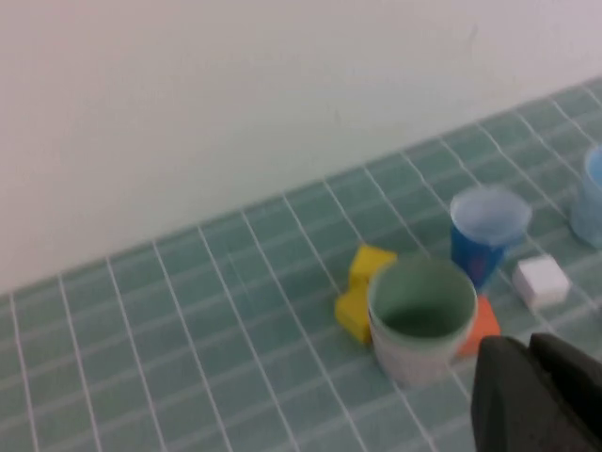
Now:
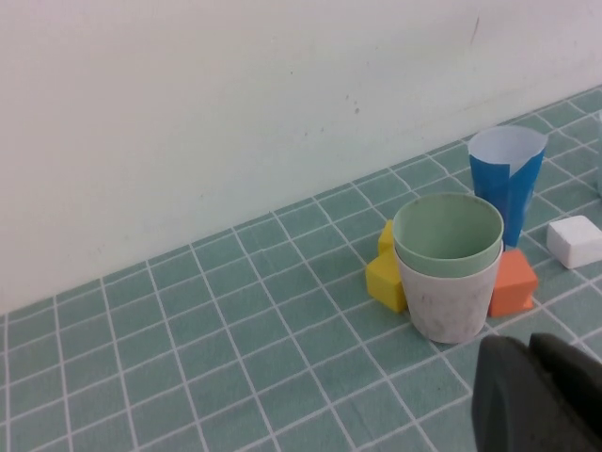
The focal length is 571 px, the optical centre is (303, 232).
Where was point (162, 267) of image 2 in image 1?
[124, 270]
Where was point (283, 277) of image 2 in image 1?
[251, 291]
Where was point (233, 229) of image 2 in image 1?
[199, 227]
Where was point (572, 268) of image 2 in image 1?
[533, 310]
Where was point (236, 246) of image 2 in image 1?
[203, 249]
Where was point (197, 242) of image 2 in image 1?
[160, 239]
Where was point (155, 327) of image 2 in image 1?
[120, 342]
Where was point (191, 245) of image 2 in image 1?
[154, 243]
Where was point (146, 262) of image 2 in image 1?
[106, 258]
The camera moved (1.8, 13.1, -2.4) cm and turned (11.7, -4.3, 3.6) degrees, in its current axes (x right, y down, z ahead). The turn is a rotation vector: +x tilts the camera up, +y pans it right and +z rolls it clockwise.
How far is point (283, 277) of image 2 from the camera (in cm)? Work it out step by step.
Same point in image 1: (251, 291)
Lens distortion: small
Corrected for the turn = (251, 291) rotated by (-11.7, 4.3, -3.6) degrees = (301, 415)
Disparity in y = 415 - 277 = 138 px
Pixels from centre = 415 - 232 = 183 px
Depth = (focal length · move down - pixels from centre · move ahead) / disparity = (571 · 13.1 - 183 · (-2.4)) / 138 = (7480.1 - (-439.2)) / 138 = 7919.3 / 138 = 57.4 cm
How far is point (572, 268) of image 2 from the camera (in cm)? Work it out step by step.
Same point in image 1: (533, 310)
Lens distortion: small
Corrected for the turn = (533, 310) rotated by (-11.7, 4.3, -3.6) degrees = (606, 421)
Disparity in y = 421 - 268 = 153 px
Pixels from centre = 421 - 232 = 189 px
Depth = (focal length · move down - pixels from centre · move ahead) / disparity = (571 · 13.1 - 189 · (-2.4)) / 153 = (7480.1 - (-453.6)) / 153 = 7933.7 / 153 = 51.9 cm
